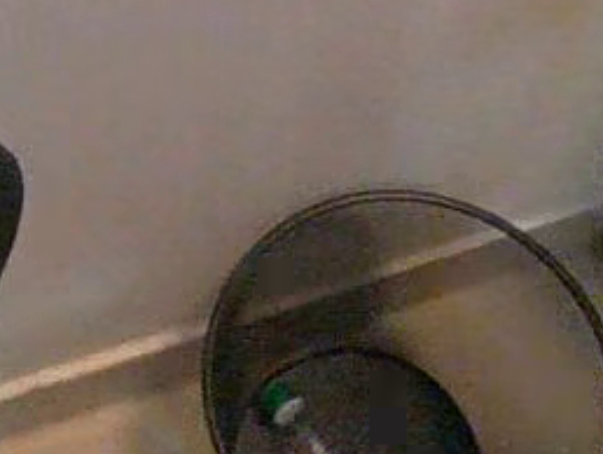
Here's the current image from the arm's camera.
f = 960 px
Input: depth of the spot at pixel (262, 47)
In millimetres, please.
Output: 465
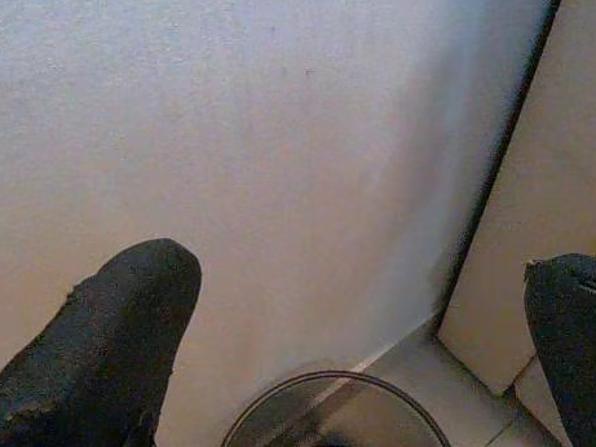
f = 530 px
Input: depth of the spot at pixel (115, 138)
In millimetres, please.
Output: 266
